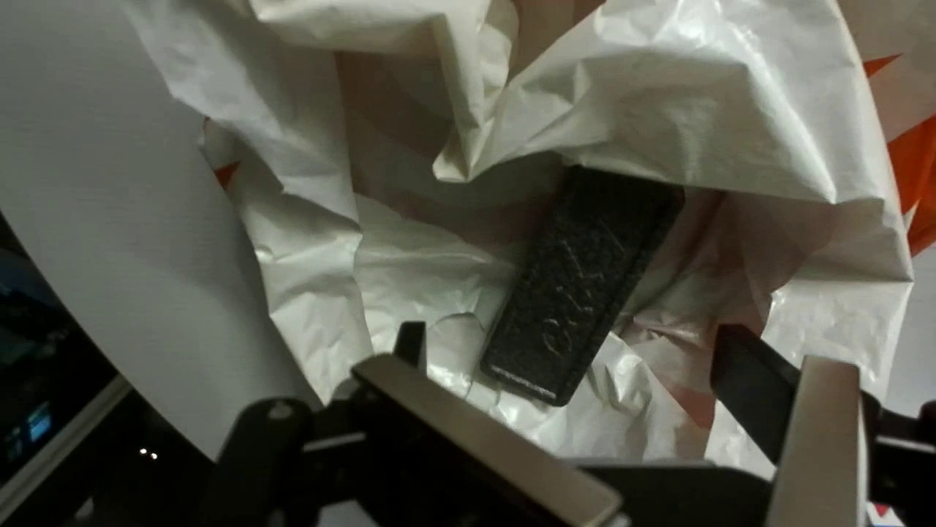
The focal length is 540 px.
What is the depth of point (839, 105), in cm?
17.5
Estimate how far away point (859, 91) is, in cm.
17.0
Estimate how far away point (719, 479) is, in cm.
9.1
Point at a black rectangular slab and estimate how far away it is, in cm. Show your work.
Location: (578, 285)
Edges: (527, 254), (625, 304)
Span in the image = sqrt((625 - 527)**2 + (304 - 254)**2) = 110 px
Actual span ~ 5.0 cm
Depth = focal length * actual span / span in the image = 540 * 5.0 / 110 = 24.5 cm
